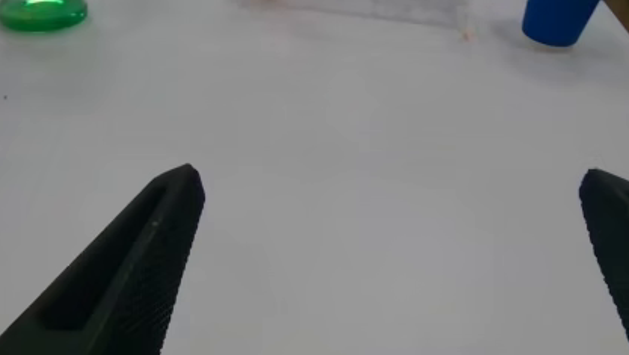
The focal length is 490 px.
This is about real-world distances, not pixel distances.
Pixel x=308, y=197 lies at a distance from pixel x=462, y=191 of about 11 centimeters.
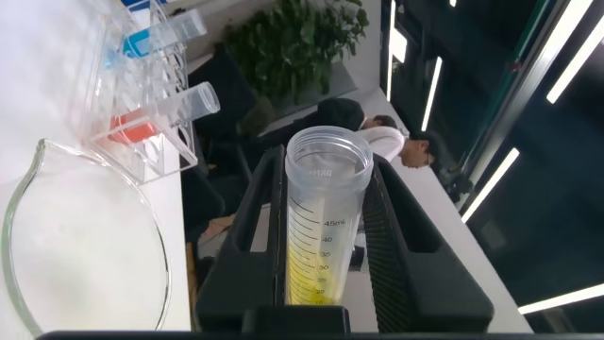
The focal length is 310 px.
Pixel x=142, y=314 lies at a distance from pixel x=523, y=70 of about 328 centimeters.
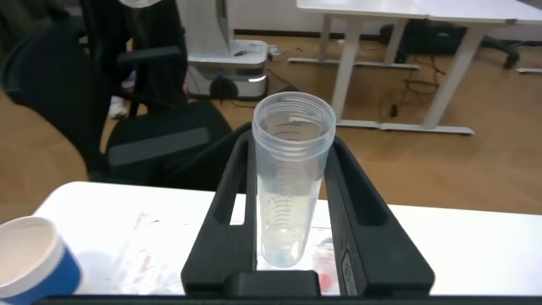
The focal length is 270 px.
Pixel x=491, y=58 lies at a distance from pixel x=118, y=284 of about 346 centimeters.
